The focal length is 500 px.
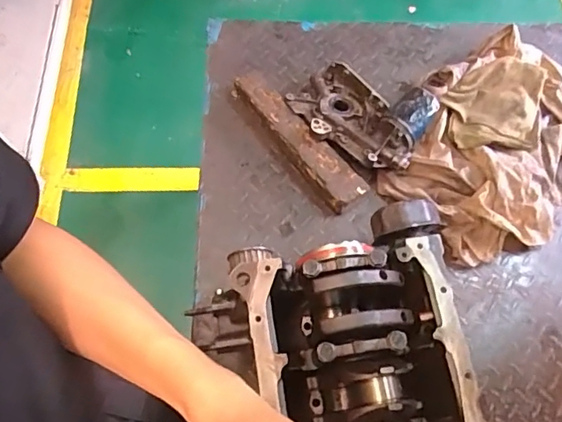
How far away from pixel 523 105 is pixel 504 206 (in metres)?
0.216

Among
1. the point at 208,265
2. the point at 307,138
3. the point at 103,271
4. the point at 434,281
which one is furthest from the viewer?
the point at 307,138

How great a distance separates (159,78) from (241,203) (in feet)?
3.529

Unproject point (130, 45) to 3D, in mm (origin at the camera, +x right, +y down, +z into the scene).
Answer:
(-574, -630, 1907)

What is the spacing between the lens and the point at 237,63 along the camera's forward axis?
104.4 centimetres

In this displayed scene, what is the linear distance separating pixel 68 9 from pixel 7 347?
2.018 meters

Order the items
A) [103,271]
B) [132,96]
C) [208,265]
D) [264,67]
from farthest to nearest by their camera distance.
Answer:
[132,96] > [264,67] > [208,265] > [103,271]

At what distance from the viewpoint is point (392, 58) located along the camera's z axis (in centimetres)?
103.1

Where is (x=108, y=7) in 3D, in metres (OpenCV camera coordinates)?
(-0.705, -0.832, 2.056)

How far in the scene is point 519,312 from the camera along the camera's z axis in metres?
0.825

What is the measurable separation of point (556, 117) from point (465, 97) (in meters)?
0.179

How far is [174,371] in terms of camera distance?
0.326 m

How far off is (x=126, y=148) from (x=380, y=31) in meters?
1.070

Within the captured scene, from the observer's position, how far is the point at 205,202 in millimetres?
903

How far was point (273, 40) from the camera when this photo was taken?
41.22 inches

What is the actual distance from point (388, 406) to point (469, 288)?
16.04 inches

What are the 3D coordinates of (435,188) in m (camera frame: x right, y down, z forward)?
(0.277, -0.041, 0.886)

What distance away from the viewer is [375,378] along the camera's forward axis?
0.507 metres

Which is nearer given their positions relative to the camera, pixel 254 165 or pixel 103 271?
pixel 103 271

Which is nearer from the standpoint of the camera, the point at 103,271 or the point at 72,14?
the point at 103,271

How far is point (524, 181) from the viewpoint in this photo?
2.752ft

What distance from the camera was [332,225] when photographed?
0.891 metres

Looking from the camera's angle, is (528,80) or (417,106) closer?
(417,106)
